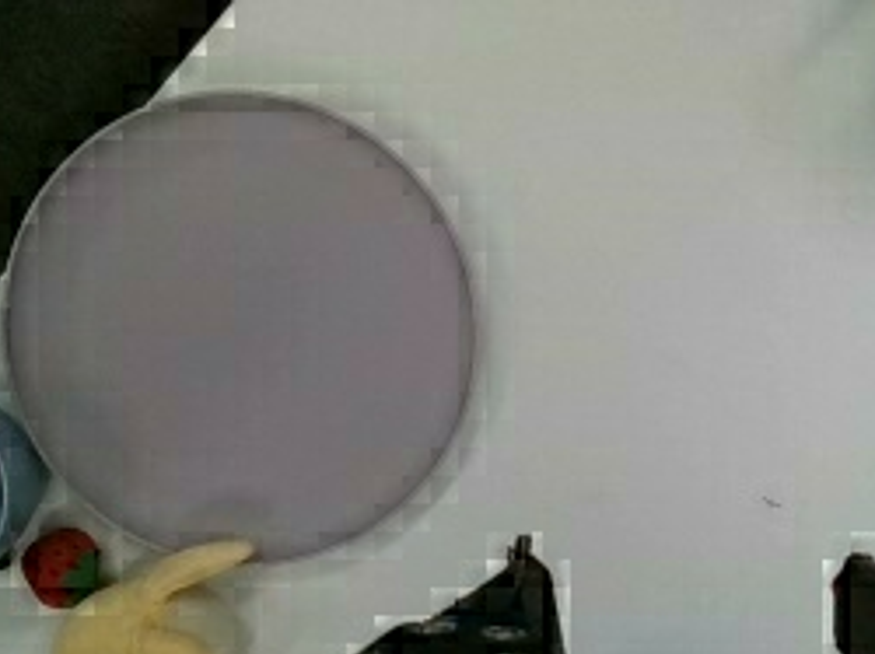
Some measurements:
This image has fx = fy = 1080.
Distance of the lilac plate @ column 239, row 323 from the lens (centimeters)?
about 54.0 centimeters

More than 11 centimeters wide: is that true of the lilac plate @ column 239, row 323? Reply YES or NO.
YES

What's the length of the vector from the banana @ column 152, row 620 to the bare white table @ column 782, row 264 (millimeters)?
about 360 millimeters

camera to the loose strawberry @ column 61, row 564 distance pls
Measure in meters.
about 0.530 meters

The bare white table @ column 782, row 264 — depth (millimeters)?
about 559 millimeters

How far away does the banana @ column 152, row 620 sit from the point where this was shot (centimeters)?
about 51.2 centimeters

